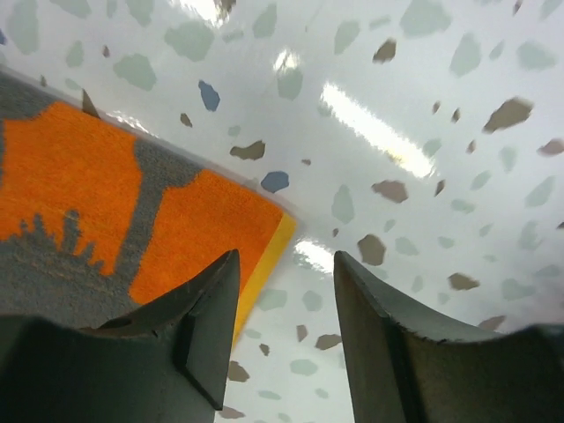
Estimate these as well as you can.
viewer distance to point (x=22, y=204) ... 19.4 cm
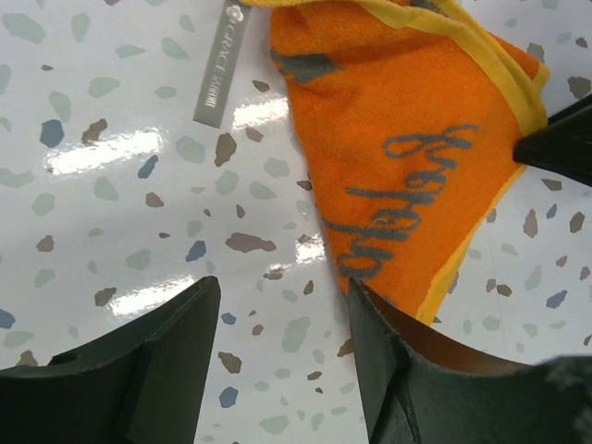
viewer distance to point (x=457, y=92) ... 20.9 cm
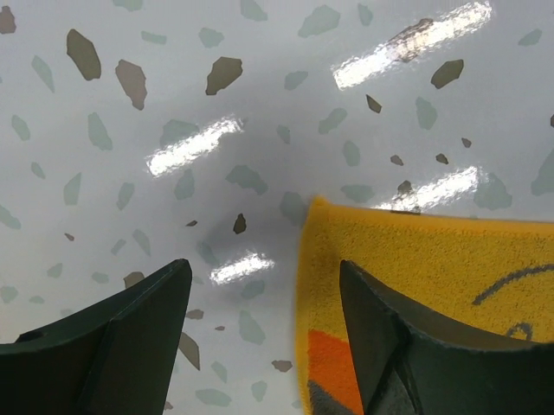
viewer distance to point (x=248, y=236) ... 16.4 cm
